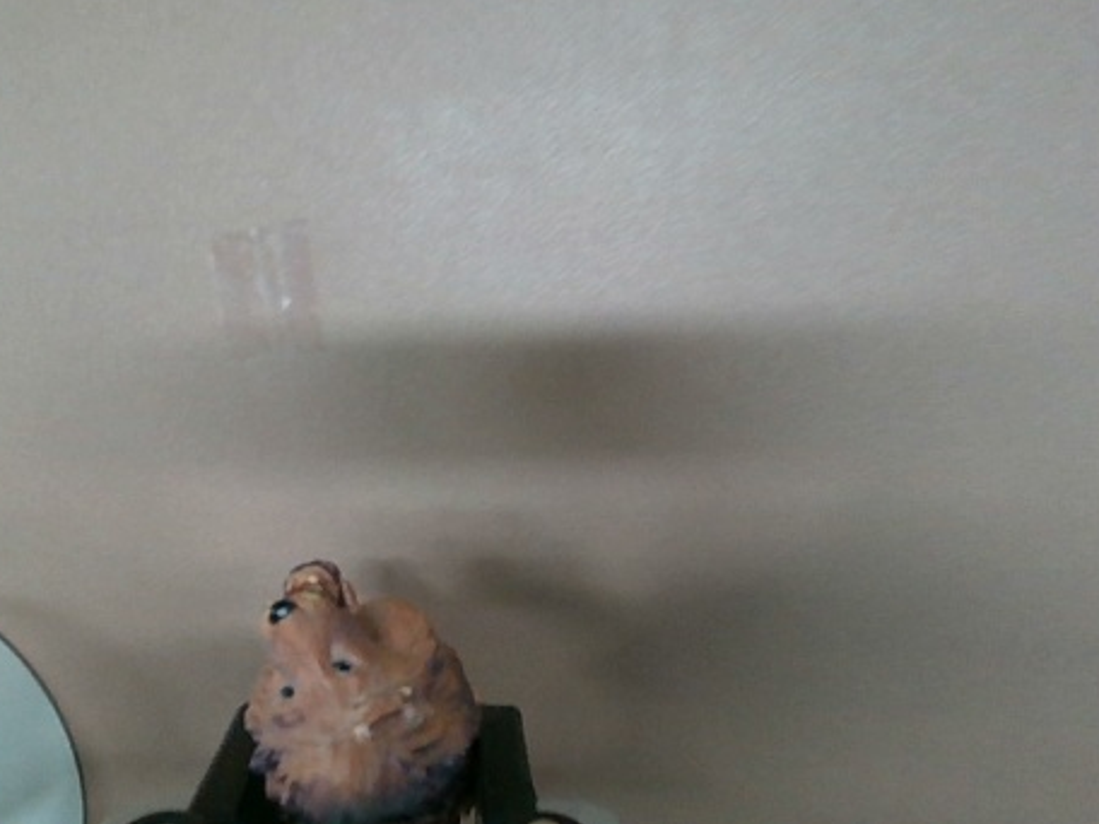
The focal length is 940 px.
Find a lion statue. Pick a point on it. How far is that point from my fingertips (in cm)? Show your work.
Where the fingertips would meet: at (375, 761), depth ≈ 16.4 cm
Lion statue: at (362, 714), depth ≈ 12.6 cm
Ahead = object depth - fingertip depth = 12.6 - 16.4 = -3.8 cm
Right of the fingertips ≈ 0.1 cm
Down from the fingertips ≈ -2.1 cm
Straight-line distance = √(ahead² + right² + down²) = √((-3.8)² + 0.1² + (-2.1)²) = 4.3 cm
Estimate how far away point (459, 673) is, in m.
0.143
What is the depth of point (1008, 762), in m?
0.200
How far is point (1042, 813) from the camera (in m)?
0.200
